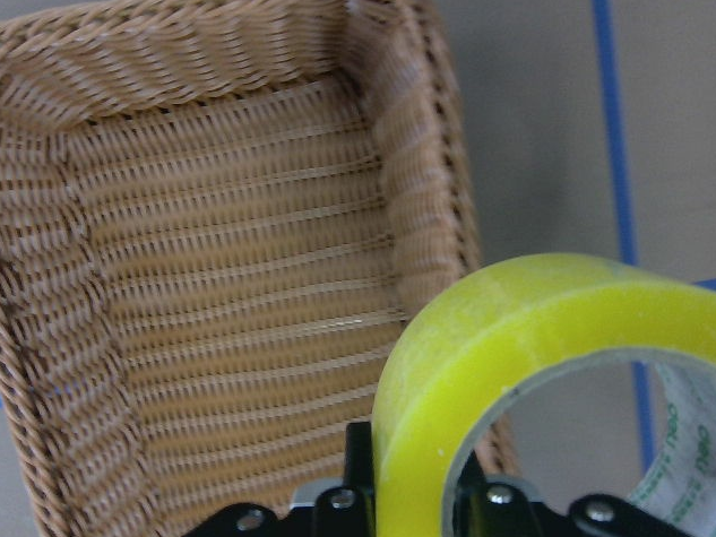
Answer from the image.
Tell me the distance between the camera and the spot at pixel <144, 253>. Give it in cm. Format: JSON
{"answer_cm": 29.1}

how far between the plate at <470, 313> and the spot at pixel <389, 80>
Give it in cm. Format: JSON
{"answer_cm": null}

Not the pixel distance, the real one: how far is the spot at pixel <675, 254> from the tape at <531, 371> in cm? Format: JSON
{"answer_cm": 26.0}

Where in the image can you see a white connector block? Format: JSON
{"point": null}

what is distance of the spot at pixel <656, 135> to the camera
Give it in cm. Format: JSON
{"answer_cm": 30.5}

